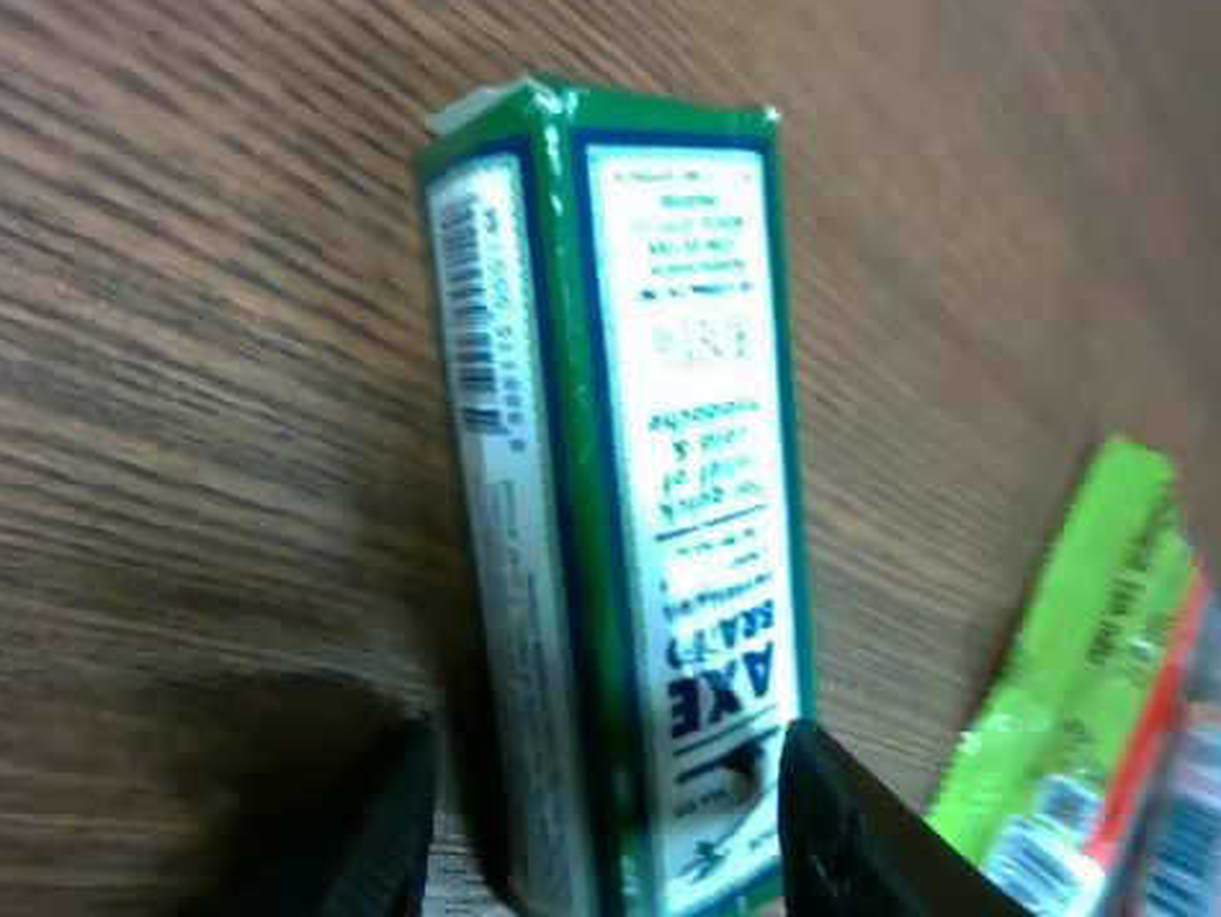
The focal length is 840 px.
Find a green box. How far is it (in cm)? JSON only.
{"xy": [601, 191], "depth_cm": 7.9}
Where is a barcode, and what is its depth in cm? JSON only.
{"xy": [1191, 848], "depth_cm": 17.0}
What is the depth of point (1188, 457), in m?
0.261
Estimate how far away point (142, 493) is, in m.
0.078
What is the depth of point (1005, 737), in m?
0.177
